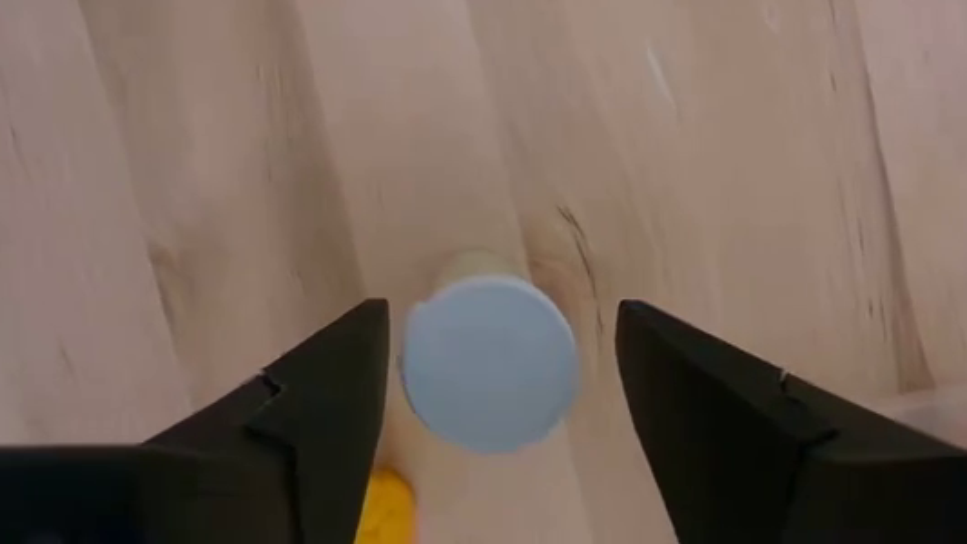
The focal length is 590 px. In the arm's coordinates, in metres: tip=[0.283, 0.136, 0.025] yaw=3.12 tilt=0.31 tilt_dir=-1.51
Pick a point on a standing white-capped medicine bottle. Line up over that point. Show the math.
Standing white-capped medicine bottle: at (488, 363)
Going straight down, the gripper lands at: (512, 322)
Offset right in the picture: about -0.005 m
Offset up in the picture: about 0.000 m
Picture right, in the arm's axes = (cos(yaw), sin(yaw)) = (cos(3.12), sin(3.12)) = (-1.000, 0.022)
Picture up, in the arm's axes = (-sin(yaw), cos(yaw)) = (-0.022, -1.000)
Move = offset right * picture right + offset up * picture up = -0.005 * (-1.000, 0.022) + 0.000 * (-0.022, -1.000) = (0.005, 0.000) m
Target = tip + move = (0.283, 0.136) + (0.005, 0.000) = (0.288, 0.136) m
Distance to move = sqrt(0.005^2 + 0.000^2) = 0.005 m
Lined up already (within 0.02 m)? 0.005 < 0.02, so yes
